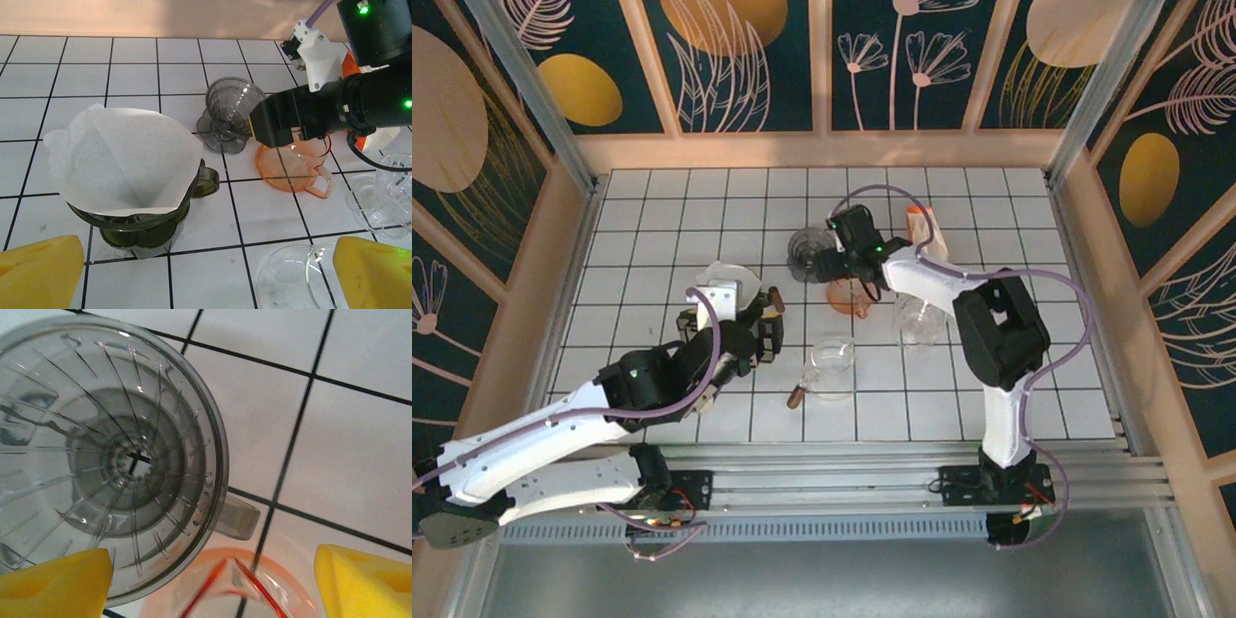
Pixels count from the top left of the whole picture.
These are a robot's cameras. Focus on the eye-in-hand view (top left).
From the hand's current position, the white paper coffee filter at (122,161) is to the left.
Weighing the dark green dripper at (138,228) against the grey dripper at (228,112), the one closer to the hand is the dark green dripper.
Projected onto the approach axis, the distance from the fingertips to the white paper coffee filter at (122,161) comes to 5.2 inches.
